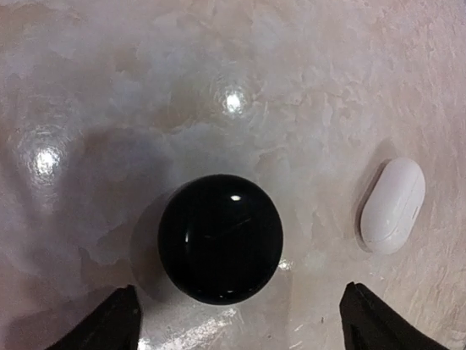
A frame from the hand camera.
Query: How distant is the black disc at (221, 227) from the gripper fingertips? Tell me briefly.
Result: About 2.8 centimeters from the black disc at (221, 227).
